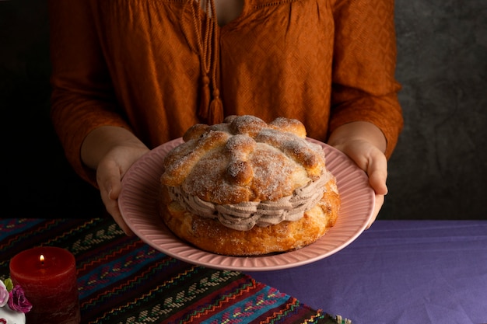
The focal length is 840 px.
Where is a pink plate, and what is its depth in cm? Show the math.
Pixel: (176, 248)
Opposite edges: (120, 210), (370, 217)
Apparent size = √((370 − 120)² + (217 − 210)²) = 250 px
True size ≈ 26.5 cm
Depth = focal length × true size ÷ apparent size = 840 × 26.5 ÷ 250 = 89.0 cm
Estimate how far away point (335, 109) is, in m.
1.172
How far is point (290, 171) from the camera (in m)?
0.851
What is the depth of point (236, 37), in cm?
105.0
